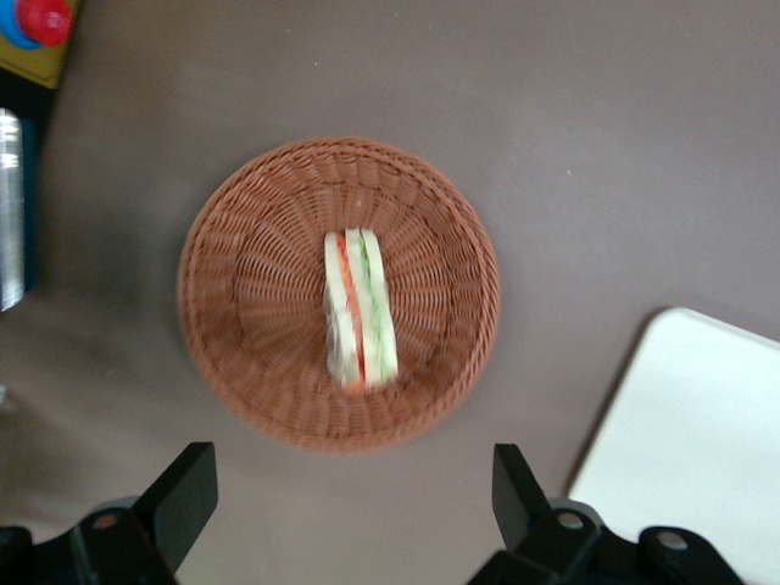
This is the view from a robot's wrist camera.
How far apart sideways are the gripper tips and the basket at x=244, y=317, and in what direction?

Left: 5.4in

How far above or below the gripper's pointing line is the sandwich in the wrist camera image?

Up: 0.3in

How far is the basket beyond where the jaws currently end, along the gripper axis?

Approximately 12.4in

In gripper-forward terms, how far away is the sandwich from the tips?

Approximately 9.5in

